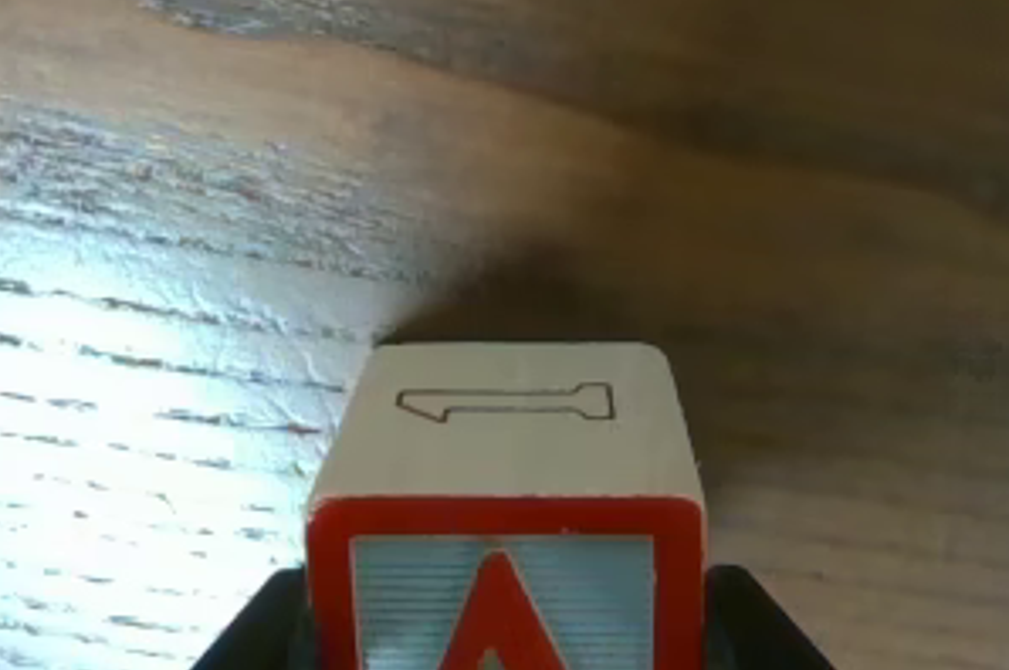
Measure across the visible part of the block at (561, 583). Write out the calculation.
Real span ≈ 2.9 cm
Edge pixels: (313, 583), (699, 583)
Span in pixels = 699 - 313 = 386 px
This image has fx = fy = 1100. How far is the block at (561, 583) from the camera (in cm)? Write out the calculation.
Depth = focal length * real span / span in pixels = 1100 * 2.9 / 386 = 8.3 cm
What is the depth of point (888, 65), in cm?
9.9
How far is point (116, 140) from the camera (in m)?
0.105
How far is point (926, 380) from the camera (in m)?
0.108
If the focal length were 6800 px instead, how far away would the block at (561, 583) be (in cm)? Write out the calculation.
Depth = focal length * real span / span in pixels = 6800 * 2.9 / 386 = 51.1 cm
